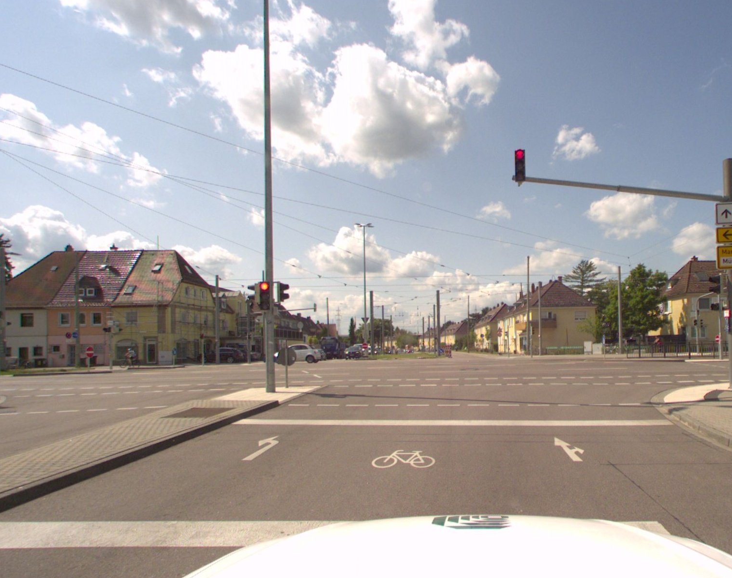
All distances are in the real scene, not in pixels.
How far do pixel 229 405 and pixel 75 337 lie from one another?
4549 centimetres

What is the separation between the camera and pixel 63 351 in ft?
181

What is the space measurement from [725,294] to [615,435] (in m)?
48.2

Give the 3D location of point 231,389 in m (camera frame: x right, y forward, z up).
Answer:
(-4.18, 16.32, -3.28)

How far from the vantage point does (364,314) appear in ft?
167

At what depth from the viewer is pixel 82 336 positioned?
5507 cm

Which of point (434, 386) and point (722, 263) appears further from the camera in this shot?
point (434, 386)

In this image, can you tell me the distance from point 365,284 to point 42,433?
139 ft

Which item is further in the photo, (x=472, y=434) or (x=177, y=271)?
(x=177, y=271)

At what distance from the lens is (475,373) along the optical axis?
59.7 ft

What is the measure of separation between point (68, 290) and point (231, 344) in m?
16.7

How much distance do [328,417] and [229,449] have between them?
2.72 m

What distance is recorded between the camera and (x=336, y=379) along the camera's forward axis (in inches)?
717

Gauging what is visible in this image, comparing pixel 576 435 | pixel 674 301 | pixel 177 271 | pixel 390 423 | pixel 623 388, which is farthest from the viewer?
pixel 177 271

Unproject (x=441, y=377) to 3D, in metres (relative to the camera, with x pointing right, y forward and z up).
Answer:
(2.87, 16.92, -3.24)

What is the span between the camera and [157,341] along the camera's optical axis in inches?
2107

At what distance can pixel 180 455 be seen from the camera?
6.79 meters

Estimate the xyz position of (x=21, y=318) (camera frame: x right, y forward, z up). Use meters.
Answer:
(-34.08, 56.62, -3.39)

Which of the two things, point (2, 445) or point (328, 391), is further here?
point (328, 391)

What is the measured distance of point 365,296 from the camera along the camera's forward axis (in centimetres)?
5095

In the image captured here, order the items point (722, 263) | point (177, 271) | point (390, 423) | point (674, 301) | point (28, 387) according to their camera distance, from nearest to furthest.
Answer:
1. point (390, 423)
2. point (722, 263)
3. point (28, 387)
4. point (674, 301)
5. point (177, 271)

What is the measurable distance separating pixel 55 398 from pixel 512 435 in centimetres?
1497

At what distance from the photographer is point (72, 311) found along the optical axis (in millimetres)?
55559
